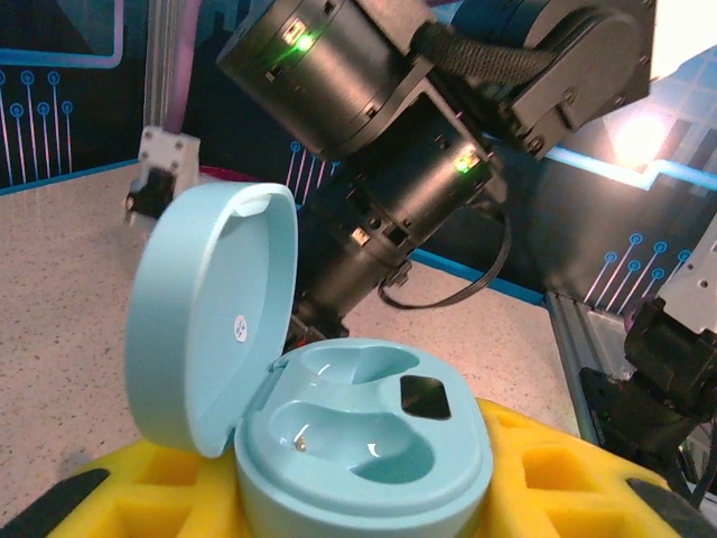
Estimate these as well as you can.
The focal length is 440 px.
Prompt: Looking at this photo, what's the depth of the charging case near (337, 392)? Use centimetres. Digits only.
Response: 7.7

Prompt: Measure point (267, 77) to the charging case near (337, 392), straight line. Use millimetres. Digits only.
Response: 124

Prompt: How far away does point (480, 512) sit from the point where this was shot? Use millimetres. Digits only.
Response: 63

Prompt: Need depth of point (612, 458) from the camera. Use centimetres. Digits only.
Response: 7.0

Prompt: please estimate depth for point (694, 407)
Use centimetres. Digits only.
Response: 35.9

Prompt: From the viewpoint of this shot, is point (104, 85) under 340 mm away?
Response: No

